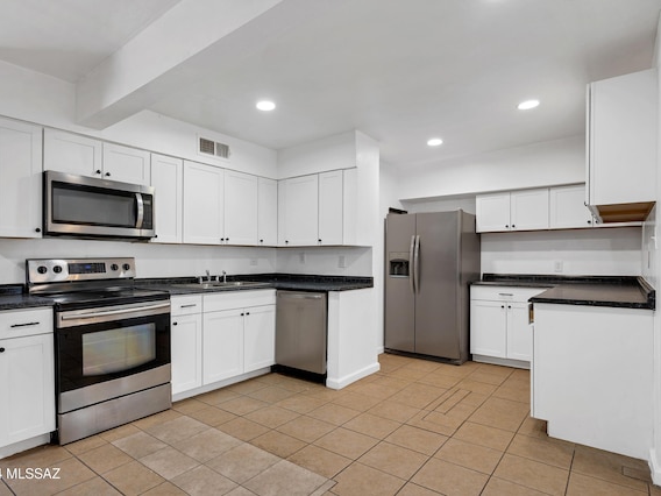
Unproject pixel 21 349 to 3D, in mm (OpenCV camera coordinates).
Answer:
(-1877, 619, 2466)

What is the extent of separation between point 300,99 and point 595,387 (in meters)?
2.88

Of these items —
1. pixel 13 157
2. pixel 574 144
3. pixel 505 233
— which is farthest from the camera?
pixel 505 233

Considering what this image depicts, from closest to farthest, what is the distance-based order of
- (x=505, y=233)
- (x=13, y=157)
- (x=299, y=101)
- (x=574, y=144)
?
(x=13, y=157), (x=299, y=101), (x=574, y=144), (x=505, y=233)

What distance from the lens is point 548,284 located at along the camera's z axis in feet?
13.8

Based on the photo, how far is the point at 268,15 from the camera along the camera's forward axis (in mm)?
1755

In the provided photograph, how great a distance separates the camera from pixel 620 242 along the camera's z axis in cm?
421

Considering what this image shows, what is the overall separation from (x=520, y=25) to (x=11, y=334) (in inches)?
136

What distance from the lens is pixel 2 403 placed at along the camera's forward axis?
7.86ft

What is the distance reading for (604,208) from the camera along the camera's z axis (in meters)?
2.71

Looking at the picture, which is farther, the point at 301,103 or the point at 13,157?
the point at 301,103

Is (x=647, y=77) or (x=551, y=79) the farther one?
(x=551, y=79)

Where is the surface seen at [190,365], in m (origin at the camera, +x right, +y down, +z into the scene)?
(-1.16, 0.97, 3.36)

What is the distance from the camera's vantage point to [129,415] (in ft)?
9.58

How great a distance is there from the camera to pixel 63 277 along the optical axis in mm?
3098

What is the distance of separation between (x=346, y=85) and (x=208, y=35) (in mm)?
1253

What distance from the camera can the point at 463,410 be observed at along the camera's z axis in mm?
3183

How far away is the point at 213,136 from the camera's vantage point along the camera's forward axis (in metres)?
4.00

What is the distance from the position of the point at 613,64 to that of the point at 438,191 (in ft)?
8.47

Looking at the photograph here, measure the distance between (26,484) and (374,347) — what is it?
293 cm

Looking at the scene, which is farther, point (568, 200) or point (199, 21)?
point (568, 200)

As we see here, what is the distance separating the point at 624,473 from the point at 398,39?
278 cm

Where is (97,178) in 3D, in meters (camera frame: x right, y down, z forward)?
(-1.79, -0.53, 3.11)
